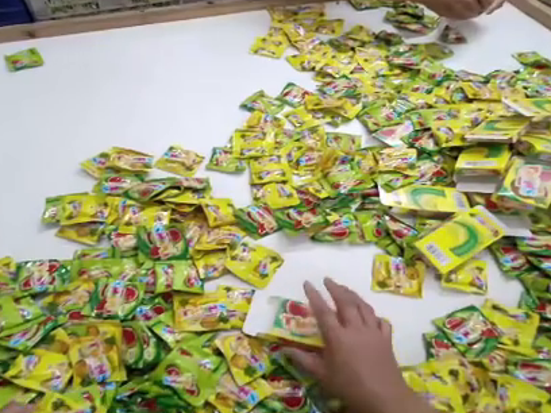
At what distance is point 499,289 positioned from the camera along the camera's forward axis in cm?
57.0

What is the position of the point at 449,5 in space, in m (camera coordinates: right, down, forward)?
(0.281, -0.439, 0.704)

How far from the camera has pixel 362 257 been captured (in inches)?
21.96

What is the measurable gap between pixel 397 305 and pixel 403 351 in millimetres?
63

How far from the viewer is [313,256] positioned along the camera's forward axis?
54.8 centimetres

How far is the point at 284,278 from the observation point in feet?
1.711

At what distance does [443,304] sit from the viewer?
1.776 ft

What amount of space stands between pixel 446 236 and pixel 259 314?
0.260 meters

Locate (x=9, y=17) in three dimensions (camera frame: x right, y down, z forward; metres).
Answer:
(-0.940, -0.889, 1.339)

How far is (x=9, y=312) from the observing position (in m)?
0.440

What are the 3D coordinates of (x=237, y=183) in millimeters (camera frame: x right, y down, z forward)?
(-57, -45, 595)

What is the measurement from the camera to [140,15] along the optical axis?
72.8 cm

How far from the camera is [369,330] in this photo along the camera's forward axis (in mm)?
435

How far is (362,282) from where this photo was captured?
21.18 inches
